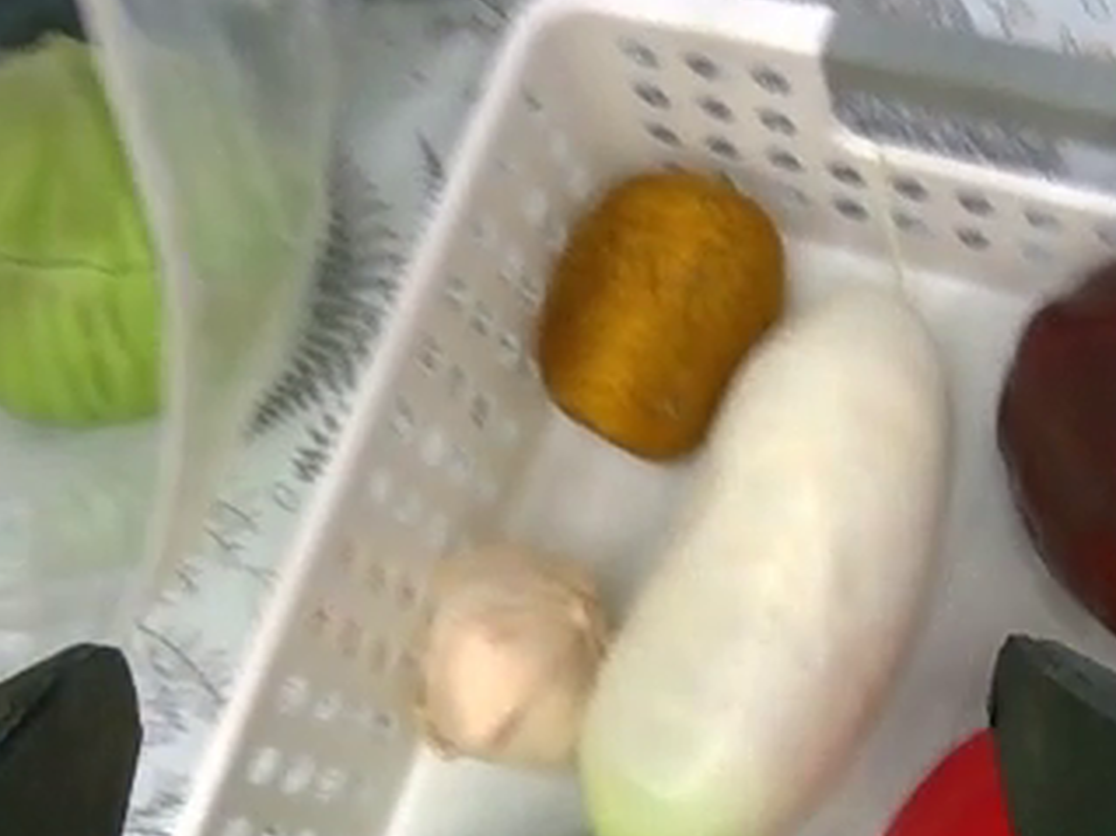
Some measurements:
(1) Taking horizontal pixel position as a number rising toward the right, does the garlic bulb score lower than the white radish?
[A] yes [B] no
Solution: [A] yes
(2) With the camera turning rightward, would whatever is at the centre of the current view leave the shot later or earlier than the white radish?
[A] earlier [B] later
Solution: [A] earlier
